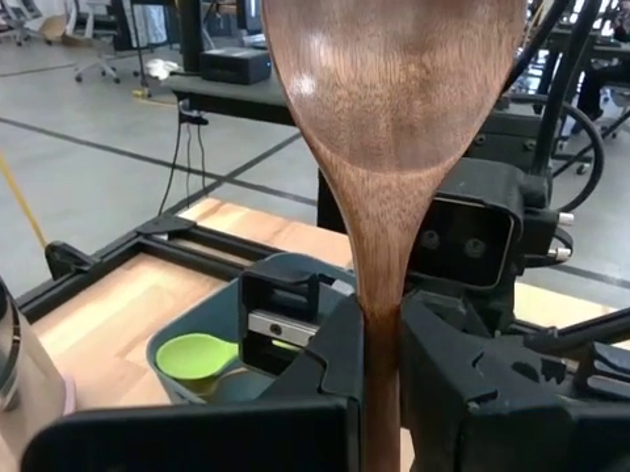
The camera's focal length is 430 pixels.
Please determine how far apart the brown wooden spoon at pixel (391, 91) and pixel (92, 361) are. No need to be exact. Answer in a sentence. Pixel (92, 361) lies at a distance from the brown wooden spoon at pixel (391, 91) of about 45 cm.
From this vantage point, how far off is the brown wooden spoon at pixel (391, 91)? No need to be exact. Answer in a sentence. In this image, the depth of the brown wooden spoon at pixel (391, 91) is roughly 10 cm.
Say whether pixel (558, 380) sits closer to the lens than pixel (286, 355) does. Return a boolean. true
I'd like the distance from the camera to pixel (7, 108). No need to be exact. Answer in a sentence. The range from the camera to pixel (7, 108) is 393 cm.
